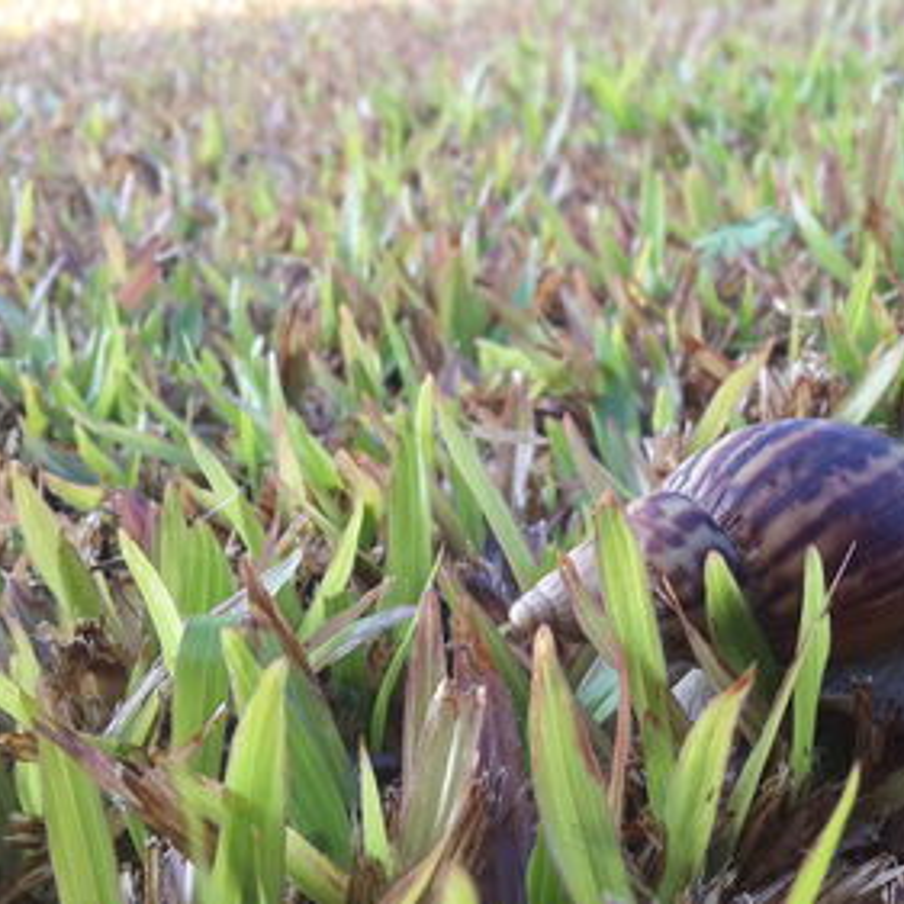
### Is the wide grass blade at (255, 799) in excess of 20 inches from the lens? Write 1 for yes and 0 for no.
0

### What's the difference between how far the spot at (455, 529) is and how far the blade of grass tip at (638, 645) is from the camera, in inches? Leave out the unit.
2.8

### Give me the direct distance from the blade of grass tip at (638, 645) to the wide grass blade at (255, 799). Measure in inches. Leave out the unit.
2.2

